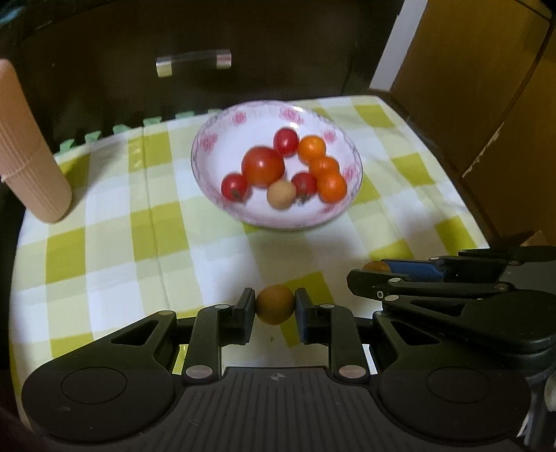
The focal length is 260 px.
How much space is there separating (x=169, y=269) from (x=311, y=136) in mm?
205

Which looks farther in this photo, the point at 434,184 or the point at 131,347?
the point at 434,184

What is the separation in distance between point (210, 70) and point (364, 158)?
0.236 meters

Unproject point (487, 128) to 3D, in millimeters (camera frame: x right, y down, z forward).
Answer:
(592, -301, 504)

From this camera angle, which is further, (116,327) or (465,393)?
(116,327)

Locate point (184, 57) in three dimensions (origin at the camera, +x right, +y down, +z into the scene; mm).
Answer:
(-110, -212, 242)

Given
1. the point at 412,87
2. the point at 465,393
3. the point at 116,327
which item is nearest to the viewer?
the point at 465,393

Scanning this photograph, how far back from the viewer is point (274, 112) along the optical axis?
31.0cm

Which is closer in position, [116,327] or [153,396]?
[153,396]

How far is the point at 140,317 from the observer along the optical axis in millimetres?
198

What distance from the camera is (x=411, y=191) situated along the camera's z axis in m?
0.310

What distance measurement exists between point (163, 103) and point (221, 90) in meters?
0.082

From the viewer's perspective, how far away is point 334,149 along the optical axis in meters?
0.302

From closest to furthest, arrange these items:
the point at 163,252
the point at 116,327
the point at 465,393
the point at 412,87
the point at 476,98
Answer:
the point at 465,393 < the point at 116,327 < the point at 163,252 < the point at 476,98 < the point at 412,87

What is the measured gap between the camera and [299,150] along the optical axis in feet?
0.926

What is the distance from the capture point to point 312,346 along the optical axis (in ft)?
0.700

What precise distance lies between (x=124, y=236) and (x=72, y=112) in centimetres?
21.0

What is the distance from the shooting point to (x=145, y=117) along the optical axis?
0.304 m

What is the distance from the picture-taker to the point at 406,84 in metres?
0.754

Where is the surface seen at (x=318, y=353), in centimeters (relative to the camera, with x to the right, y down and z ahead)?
(3.7, 10.5, 21.1)

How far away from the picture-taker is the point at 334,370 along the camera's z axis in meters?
0.061

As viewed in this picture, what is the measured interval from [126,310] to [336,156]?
11.09 inches

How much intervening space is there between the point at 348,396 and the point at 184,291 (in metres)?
0.195
